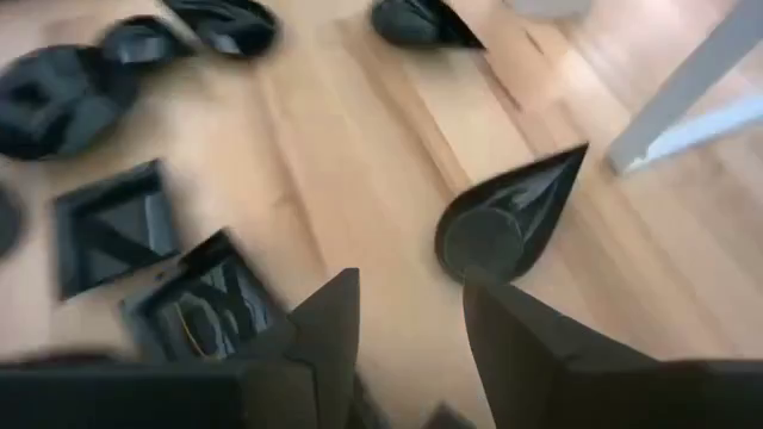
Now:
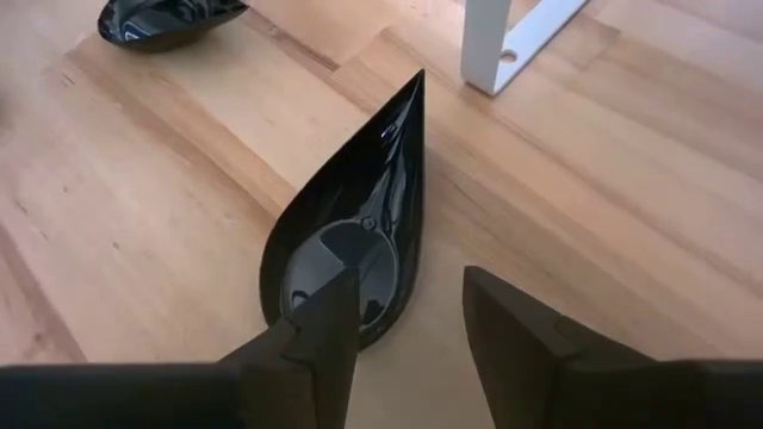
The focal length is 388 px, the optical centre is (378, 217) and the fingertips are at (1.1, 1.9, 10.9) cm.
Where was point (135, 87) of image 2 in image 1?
[376, 63]
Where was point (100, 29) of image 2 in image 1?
[370, 16]
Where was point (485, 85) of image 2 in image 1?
[618, 166]
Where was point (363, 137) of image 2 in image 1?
[527, 170]
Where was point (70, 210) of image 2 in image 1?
[317, 127]
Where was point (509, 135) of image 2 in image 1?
[619, 203]
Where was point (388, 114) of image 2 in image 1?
[549, 163]
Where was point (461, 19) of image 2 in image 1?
[626, 122]
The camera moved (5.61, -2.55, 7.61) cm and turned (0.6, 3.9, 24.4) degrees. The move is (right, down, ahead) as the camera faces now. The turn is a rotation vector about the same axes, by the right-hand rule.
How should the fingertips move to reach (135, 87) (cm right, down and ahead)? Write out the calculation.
Match in image 1: (376, 63)
Lens distortion: small
Without the rotation = (376, 63) rotated by (-0.6, -3.9, -24.4) degrees = (287, 86)
Parallax in x = 287 − 135 = 152 px
Pixels from centre = 287 − 378 = -91 px
Depth = (focal length × move right − pixels from centre × move ahead) ÷ parallax = (388 × 5.61 − (-91) × 7.61) ÷ 152 = (2176.68 − (-692.51)) ÷ 152 = 2869.19 ÷ 152 = 18.9 cm
Right of the camera ≈ -12.0 cm
Down from the camera ≈ -6.4 cm
From the fingertips = (right, down, depth) − fingertips = (-12.0, -6.4, 18.9) − (1.1, 1.9, 10.9) = (-13.1, -8.3, 8.0) cm
If I closed now, would that point be between the fingertips? no
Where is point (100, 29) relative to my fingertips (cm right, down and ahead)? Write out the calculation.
Match in image 1: (370, 16)
Lens distortion: small
Without the rotation = (370, 16) rotated by (-0.6, -3.9, -24.4) degrees = (262, 46)
Parallax in x = 262 − 100 = 162 px
Pixels from centre = 262 − 378 = -116 px
Depth = (focal length × move right − pixels from centre × move ahead) ÷ parallax = (388 × 5.61 − (-116) × 7.61) ÷ 162 = (2176.68 − (-882.76)) ÷ 162 = 3059.44 ÷ 162 = 18.9 cm
Right of the camera ≈ -13.7 cm
Down from the camera ≈ -9.3 cm
From the fingertips = (right, down, depth) − fingertips = (-13.7, -9.3, 18.9) − (1.1, 1.9, 10.9) = (-14.8, -11.2, 8.0) cm
If I closed now, would that point be between the fingertips? no
